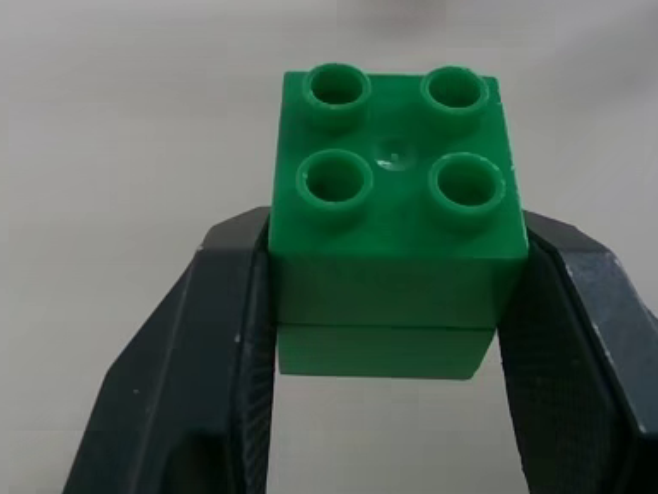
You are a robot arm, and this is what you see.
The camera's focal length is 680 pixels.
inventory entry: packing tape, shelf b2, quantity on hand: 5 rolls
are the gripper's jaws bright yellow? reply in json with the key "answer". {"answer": "no"}
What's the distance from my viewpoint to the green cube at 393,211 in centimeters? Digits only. 8.3
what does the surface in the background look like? it's a plain, pale greyish-white surface.
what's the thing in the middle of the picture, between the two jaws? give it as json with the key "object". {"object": "green toy building bricks"}
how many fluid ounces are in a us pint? 16 fluid ounces
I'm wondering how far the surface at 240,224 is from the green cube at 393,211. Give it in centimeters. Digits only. 2.1
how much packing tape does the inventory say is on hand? the inventory lists 5 rolls of packing tape on hand.
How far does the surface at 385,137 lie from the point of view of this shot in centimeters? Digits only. 8.9
